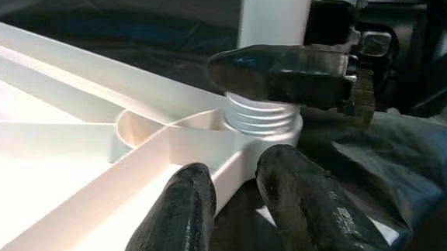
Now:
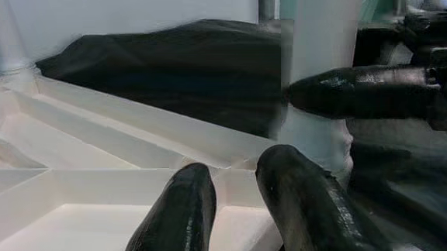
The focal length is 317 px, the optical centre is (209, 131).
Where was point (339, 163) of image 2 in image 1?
[286, 125]
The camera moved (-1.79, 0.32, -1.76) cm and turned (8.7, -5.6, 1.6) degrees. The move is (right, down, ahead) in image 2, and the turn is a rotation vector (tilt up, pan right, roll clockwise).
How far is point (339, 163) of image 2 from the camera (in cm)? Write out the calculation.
Same point in image 1: (286, 125)
Lens distortion: small
Without the rotation = (286, 125) rotated by (-8.7, 5.6, -1.6) degrees = (321, 171)
Disparity in x = 321 - 339 = -18 px
Pixels from centre = 321 - 209 = 112 px
Depth = (focal length * move right - pixels from centre * move ahead) / disparity = (317 * (-1.79) - 112 * (-1.76)) / (-18) = (-567.43 - (-197.12)) / (-18) = -370.31 / (-18) = 20.6 cm
